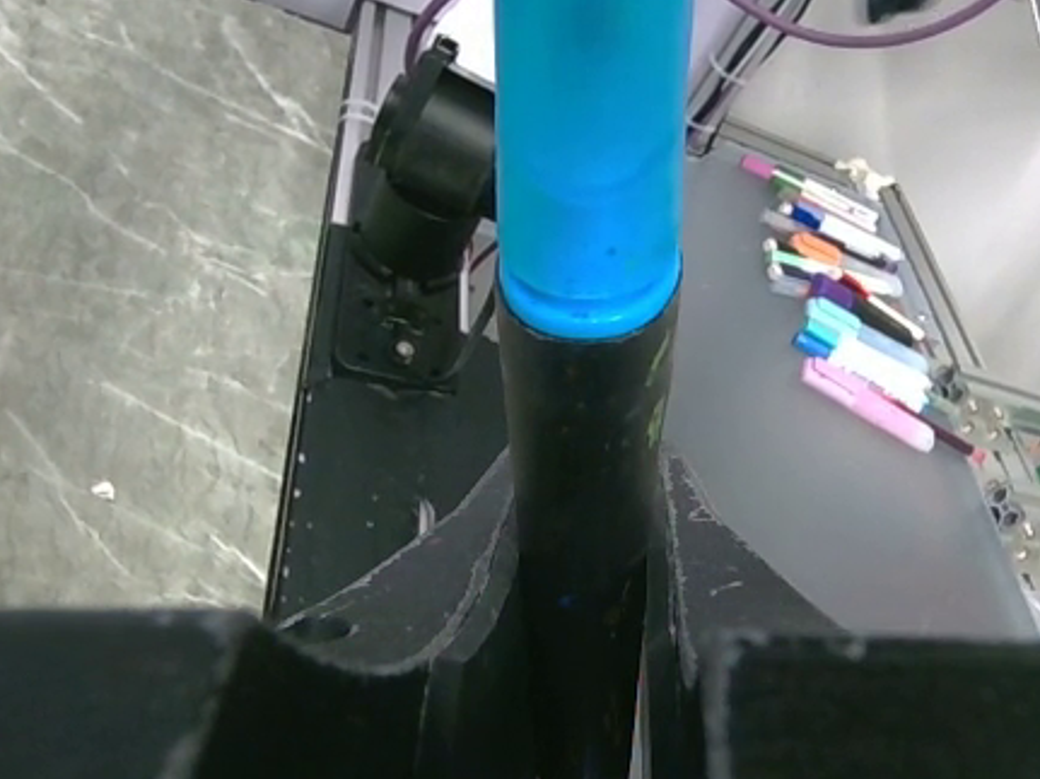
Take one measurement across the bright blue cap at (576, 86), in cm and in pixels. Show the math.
True size ≈ 1.5 cm
Endpoints: (498, 86), (686, 86)
Size in the image = 686 - 498 = 188 px
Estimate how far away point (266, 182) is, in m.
0.573
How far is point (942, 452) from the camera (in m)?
0.733
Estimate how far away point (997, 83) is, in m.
1.019
